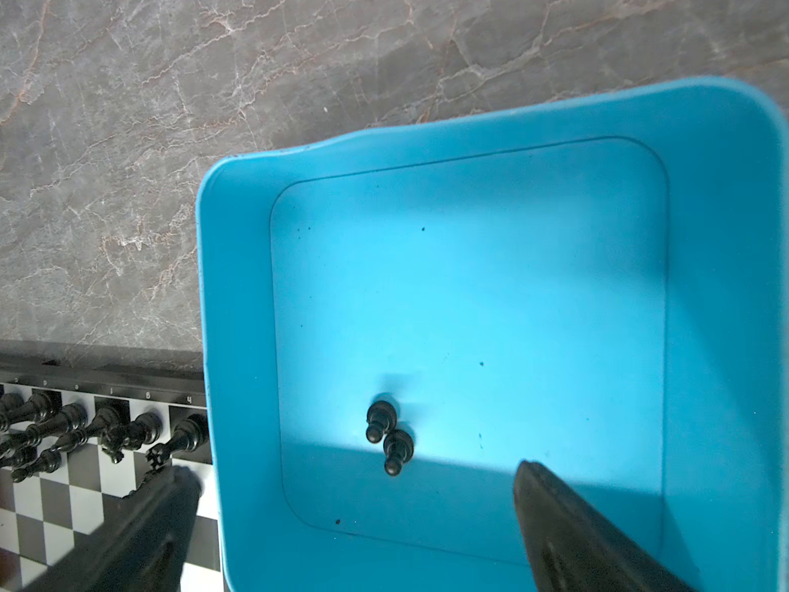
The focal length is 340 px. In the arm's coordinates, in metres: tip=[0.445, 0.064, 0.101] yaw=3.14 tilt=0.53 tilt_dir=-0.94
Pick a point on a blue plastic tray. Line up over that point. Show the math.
Blue plastic tray: pixel (729, 300)
Going straight down, the gripper lands at: (404, 383)
Gap right in the picture ~ 0.107 m
Gap up in the picture ~ 0.046 m
Picture right, in the arm's axes = (cos(yaw), sin(yaw)) = (cos(3.14), sin(3.14)) = (-1.000, 0.002)
Picture up, in the arm's axes = (-sin(yaw), cos(yaw)) = (-0.002, -1.000)
Move = gap right * picture right + gap up * picture up = 0.107 * (-1.000, 0.002) + 0.046 * (-0.002, -1.000) = (-0.107, -0.046) m
Goal = tip + move = (0.445, 0.064) + (-0.107, -0.046) = (0.338, 0.018) m
Distance to move = sqrt((-0.107)**2 + (-0.046)**2) = 0.116 m
Lined up before moving (within 0.02 m)? 0.116 >= 0.02, so no
